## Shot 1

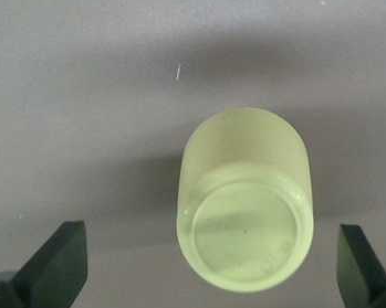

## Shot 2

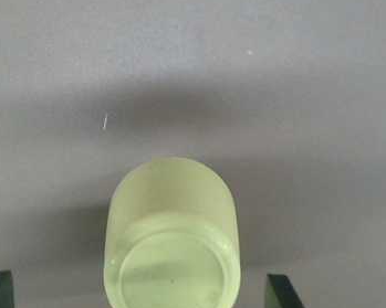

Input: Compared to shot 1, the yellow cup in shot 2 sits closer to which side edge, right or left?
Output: left
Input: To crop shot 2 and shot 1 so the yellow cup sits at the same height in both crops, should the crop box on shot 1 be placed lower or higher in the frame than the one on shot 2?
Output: higher
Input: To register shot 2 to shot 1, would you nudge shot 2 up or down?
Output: up
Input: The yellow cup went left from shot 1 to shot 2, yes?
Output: yes
